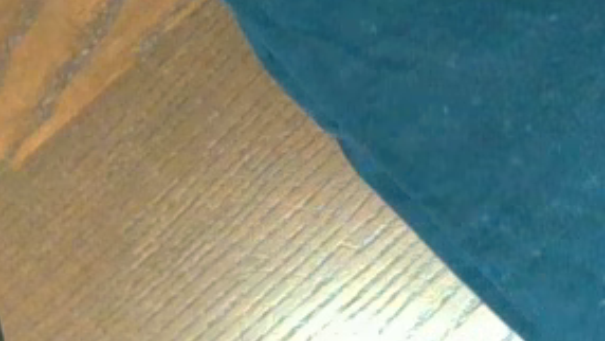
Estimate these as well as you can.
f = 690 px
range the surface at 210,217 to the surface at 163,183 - 0.8 inches
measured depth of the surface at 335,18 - 9.0 inches
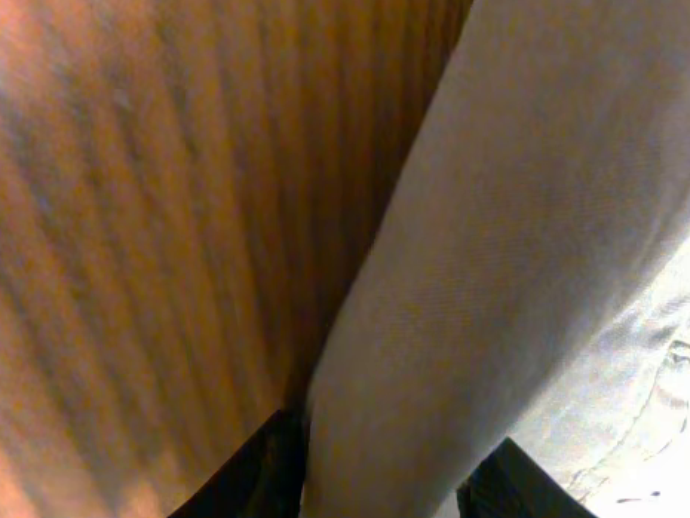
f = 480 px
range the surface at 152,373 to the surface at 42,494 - 1.0 inches
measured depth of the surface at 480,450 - 2.9 inches
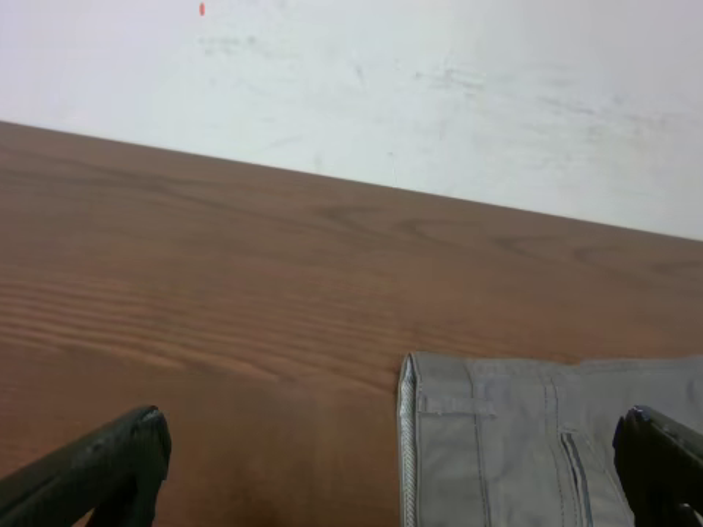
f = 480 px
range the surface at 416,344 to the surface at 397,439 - 3.5 inches
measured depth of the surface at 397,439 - 11.3 inches
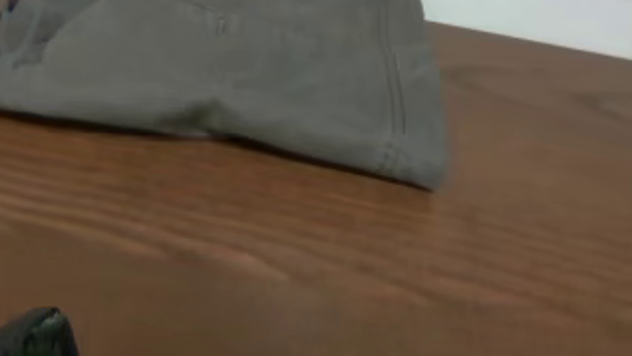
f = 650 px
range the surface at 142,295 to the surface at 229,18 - 9.7 inches
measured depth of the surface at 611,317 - 12.9 inches
